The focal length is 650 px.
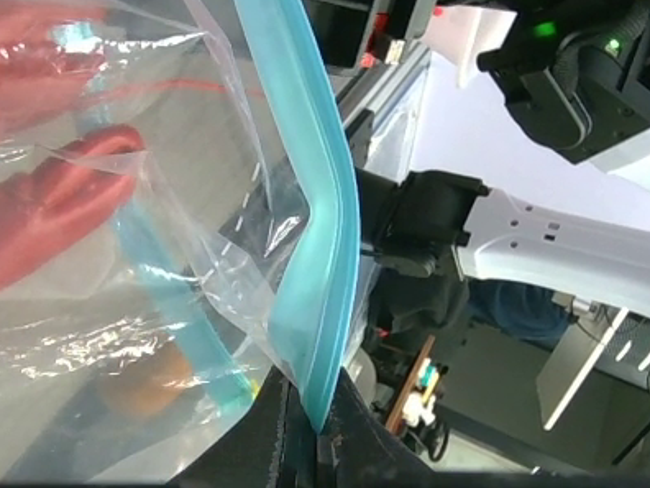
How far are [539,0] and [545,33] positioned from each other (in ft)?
0.048

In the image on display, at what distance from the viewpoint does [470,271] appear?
0.533m

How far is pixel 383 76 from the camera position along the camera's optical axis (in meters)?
0.665

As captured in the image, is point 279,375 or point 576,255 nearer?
point 279,375

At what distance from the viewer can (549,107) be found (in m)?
0.309

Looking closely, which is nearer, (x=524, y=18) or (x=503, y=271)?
(x=524, y=18)

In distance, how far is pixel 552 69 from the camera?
29.2 cm

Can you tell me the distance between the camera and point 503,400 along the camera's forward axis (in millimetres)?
3972

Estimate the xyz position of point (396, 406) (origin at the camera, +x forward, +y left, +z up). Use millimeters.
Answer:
(3174, -355, -812)

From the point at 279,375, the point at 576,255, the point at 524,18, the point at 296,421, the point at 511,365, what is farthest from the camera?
the point at 511,365

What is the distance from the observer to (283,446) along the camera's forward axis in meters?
0.088

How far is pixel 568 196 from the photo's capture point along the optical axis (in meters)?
0.841

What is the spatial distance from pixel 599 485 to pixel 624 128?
32.0cm

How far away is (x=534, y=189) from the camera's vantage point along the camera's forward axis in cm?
86.1

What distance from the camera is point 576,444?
3872 mm

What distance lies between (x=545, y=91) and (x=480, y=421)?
12.833ft

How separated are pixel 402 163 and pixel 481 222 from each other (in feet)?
1.202

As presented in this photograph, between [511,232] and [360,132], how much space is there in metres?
0.200

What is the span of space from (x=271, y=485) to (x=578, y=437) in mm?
4298

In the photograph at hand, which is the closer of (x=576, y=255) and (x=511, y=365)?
(x=576, y=255)

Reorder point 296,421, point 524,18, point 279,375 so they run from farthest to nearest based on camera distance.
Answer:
point 524,18 > point 279,375 > point 296,421

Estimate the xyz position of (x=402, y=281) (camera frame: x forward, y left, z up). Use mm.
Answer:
(1021, -123, -61)

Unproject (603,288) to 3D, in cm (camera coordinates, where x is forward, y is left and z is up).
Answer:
(47.6, -20.7, -3.3)
